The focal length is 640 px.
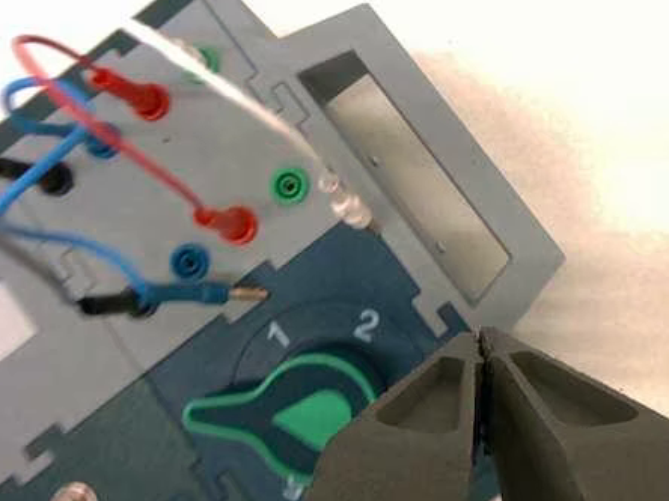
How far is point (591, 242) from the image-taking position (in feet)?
0.943

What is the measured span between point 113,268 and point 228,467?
0.083 m

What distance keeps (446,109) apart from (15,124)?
0.527ft

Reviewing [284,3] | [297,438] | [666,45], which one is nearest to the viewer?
[297,438]

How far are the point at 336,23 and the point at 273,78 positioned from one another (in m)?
0.030

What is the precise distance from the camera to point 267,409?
21.2cm

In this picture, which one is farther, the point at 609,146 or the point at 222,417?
the point at 609,146

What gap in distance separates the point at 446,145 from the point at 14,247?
16.4 centimetres

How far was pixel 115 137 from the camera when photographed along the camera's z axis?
248mm

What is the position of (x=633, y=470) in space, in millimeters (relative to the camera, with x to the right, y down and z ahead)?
(36, 26, 72)

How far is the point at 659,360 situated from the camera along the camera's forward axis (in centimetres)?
27.9

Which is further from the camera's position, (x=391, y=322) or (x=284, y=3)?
(x=284, y=3)

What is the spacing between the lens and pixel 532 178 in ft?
0.966

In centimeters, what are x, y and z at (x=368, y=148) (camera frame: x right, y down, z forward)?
(1.7, -5.0, 31.3)

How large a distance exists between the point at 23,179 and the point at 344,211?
11.7 centimetres

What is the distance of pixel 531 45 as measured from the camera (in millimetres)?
296

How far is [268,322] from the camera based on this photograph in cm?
23.4

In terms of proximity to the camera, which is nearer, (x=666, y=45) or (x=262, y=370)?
(x=262, y=370)

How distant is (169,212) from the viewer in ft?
0.801

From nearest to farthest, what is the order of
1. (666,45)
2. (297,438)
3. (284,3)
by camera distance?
(297,438) → (666,45) → (284,3)

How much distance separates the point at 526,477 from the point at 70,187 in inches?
8.09

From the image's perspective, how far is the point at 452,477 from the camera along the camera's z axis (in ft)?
0.243

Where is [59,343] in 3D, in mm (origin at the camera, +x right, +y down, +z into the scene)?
(-98, 34, 253)
